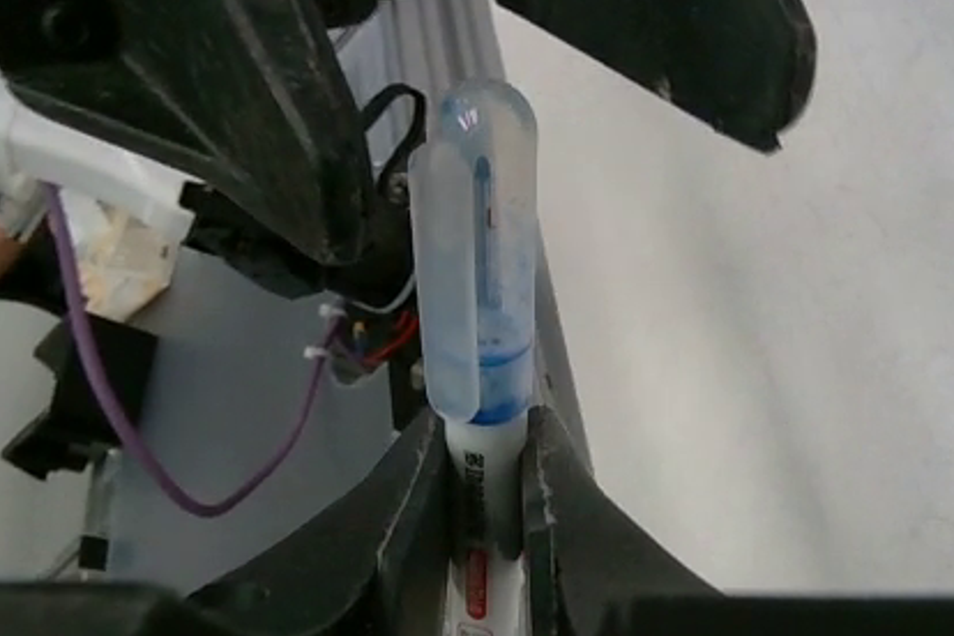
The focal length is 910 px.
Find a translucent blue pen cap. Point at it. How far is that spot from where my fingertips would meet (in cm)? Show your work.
Where the fingertips would meet: at (492, 425), depth: about 14.9 cm
Translucent blue pen cap: at (471, 178), depth: about 10.1 cm
Forward = object depth - fingertip depth = 10.1 - 14.9 = -4.8 cm
Right of the fingertips: about 0.0 cm
Down from the fingertips: about -3.3 cm
Distance = sqrt(forward^2 + right^2 + down^2) = sqrt((-4.8)^2 + 0.0^2 + (-3.3)^2) = 5.8 cm
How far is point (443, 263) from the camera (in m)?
0.108
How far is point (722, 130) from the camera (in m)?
0.114
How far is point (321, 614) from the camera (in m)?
0.067
